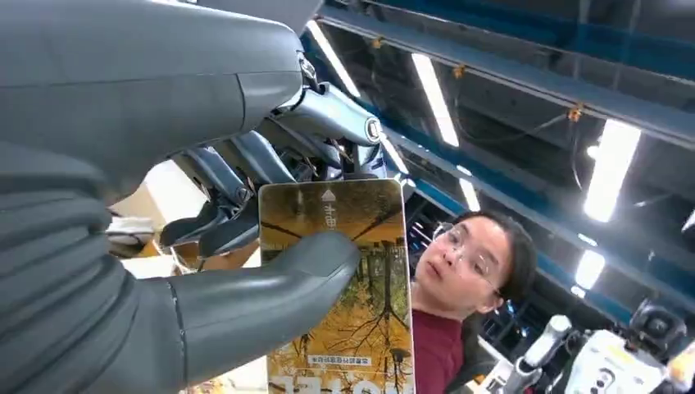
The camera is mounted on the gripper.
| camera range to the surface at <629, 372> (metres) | 1.34 |
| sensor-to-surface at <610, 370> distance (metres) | 1.37 |
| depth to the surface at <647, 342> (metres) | 1.40 |
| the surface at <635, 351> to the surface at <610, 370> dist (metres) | 0.13 |
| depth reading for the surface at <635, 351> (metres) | 1.39 |
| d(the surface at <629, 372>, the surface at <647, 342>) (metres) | 0.16 |
